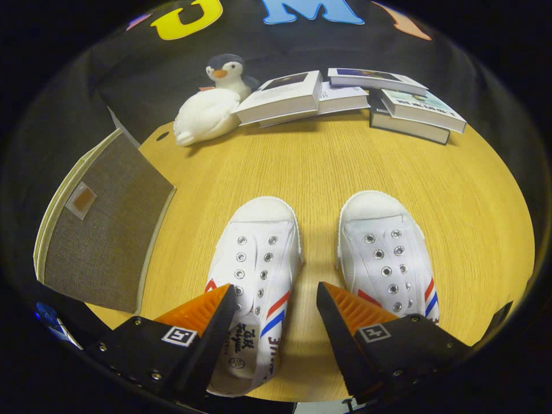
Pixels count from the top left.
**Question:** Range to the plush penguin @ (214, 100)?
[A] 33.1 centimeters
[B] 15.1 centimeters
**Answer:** [A] 33.1 centimeters

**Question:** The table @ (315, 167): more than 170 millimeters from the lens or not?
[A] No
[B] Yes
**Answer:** [B] Yes

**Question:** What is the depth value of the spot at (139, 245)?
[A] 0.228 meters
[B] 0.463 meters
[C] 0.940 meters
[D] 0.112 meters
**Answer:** [A] 0.228 meters

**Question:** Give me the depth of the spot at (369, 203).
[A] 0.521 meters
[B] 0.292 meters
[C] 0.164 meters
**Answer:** [C] 0.164 meters

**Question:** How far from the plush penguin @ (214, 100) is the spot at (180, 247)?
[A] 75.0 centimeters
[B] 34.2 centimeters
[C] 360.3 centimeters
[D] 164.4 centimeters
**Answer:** [B] 34.2 centimeters

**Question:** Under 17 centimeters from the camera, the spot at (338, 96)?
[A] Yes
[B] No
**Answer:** [B] No

